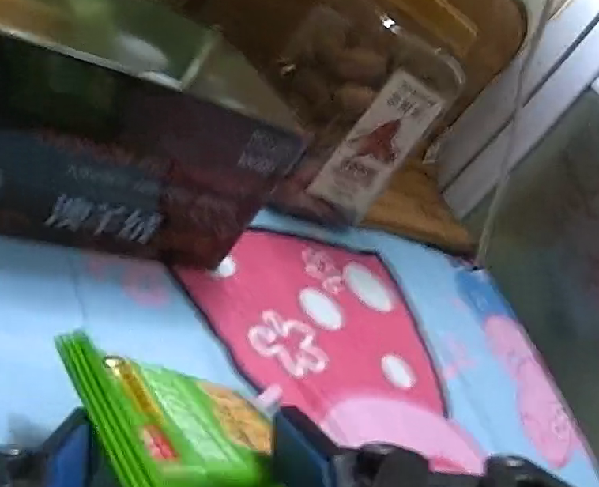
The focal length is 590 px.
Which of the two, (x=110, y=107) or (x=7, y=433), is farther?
(x=110, y=107)

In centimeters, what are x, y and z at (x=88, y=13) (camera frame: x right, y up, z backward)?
(-8.4, 9.7, -22.0)

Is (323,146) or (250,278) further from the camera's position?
(323,146)

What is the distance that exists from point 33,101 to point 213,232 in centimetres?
11.1

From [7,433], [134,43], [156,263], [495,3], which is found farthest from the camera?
[495,3]

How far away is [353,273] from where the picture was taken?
1.269 ft

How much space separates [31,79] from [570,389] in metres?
0.61

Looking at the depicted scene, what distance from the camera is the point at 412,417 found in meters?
0.31

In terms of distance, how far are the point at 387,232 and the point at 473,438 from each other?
0.19m

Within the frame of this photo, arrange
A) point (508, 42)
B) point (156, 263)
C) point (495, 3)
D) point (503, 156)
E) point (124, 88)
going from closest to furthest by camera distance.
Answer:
point (124, 88)
point (156, 263)
point (495, 3)
point (508, 42)
point (503, 156)

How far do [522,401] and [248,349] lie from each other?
0.27 meters

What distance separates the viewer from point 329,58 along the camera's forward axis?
360mm

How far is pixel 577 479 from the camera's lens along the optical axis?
409mm

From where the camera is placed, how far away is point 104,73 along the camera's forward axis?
187mm

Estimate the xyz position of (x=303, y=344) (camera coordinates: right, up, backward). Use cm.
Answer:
(0.2, -5.0, -29.3)

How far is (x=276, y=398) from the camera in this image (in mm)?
250

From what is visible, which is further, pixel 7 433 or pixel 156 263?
pixel 156 263

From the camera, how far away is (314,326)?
0.31 meters

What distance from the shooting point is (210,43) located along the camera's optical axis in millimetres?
300

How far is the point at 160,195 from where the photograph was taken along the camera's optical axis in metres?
0.24

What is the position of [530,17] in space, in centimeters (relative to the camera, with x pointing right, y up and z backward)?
(27.3, 25.7, -60.6)

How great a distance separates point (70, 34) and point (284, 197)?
8.17 inches

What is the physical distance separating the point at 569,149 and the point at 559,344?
0.22 m
